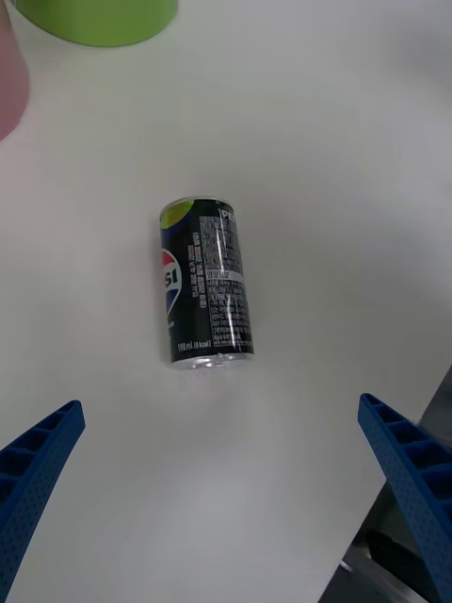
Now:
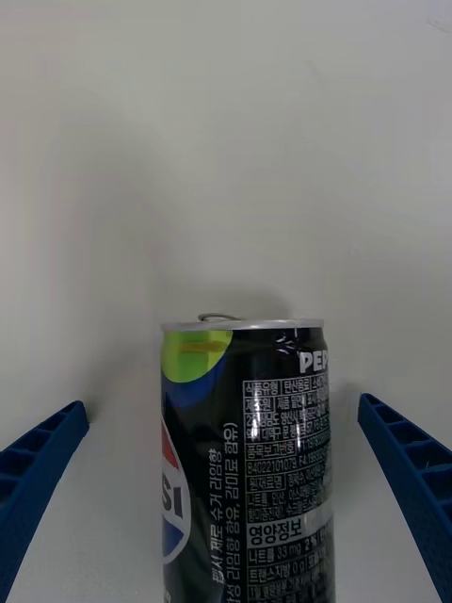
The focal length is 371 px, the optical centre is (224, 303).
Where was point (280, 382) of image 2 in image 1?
[214, 217]
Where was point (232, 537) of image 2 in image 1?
[200, 276]
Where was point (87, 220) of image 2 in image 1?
[110, 184]
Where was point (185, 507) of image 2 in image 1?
[178, 275]
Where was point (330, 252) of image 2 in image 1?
[237, 197]
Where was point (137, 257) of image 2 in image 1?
[138, 200]
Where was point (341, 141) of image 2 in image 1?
[238, 148]
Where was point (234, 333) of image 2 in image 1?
[195, 200]
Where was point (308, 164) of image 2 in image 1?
[222, 158]
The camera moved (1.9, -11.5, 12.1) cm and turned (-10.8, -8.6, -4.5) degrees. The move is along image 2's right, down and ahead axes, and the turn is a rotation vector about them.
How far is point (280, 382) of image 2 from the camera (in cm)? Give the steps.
Match in image 1: (214, 217)
Lens distortion: small
Without the rotation = (214, 217) rotated by (10.8, 8.6, 4.5) degrees = (281, 139)
Disparity in y = 139 - 382 = -243 px
Pixels from centre = 139 - 303 = -164 px
Depth = (focal length × move down - pixels from centre × move ahead) / disparity = (371 × (-11.5) - (-164) × 12.1) / (-243) = (-4266.5 - (-1984.4)) / (-243) = -2282.1 / (-243) = 9.4 cm
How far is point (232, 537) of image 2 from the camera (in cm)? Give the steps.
Match in image 1: (200, 276)
Lens distortion: small
Without the rotation = (200, 276) rotated by (10.8, 8.6, 4.5) degrees = (261, 204)
Disparity in y = 204 - 537 = -333 px
Pixels from centre = 204 - 303 = -99 px
Depth = (focal length × move down - pixels from centre × move ahead) / disparity = (371 × (-11.5) - (-99) × 12.1) / (-333) = (-4266.5 - (-1197.9)) / (-333) = -3068.6 / (-333) = 9.2 cm
